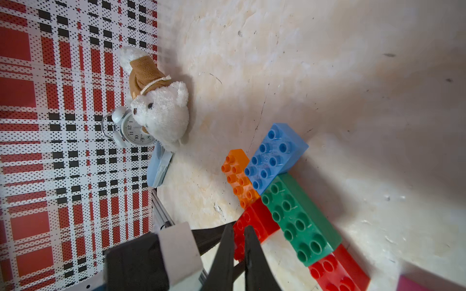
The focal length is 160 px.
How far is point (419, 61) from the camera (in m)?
0.106
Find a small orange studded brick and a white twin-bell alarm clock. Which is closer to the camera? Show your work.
Small orange studded brick: at (237, 161), depth ≈ 19.6 cm
White twin-bell alarm clock: at (128, 133), depth ≈ 48.1 cm
Depths: 19.6 < 48.1
Closer: small orange studded brick
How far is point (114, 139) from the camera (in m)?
0.466
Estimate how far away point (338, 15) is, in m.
0.140
